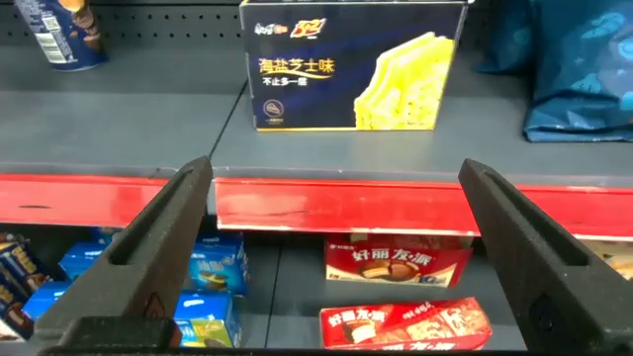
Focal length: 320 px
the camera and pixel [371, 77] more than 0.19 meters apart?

yes

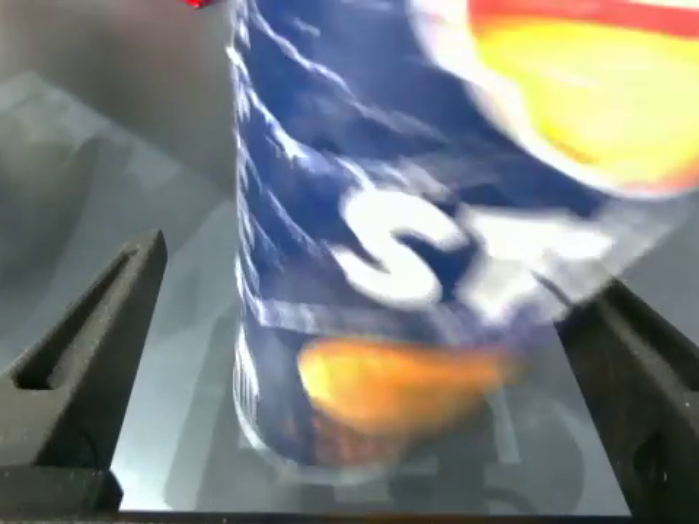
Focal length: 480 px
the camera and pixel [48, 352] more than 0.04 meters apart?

yes

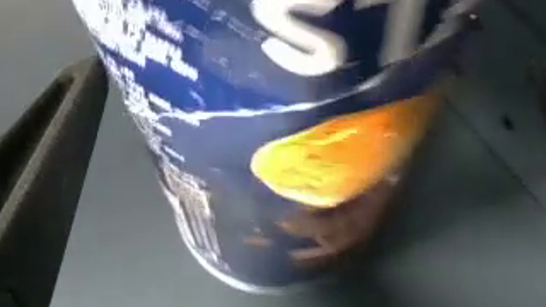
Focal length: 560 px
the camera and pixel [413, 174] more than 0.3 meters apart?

no

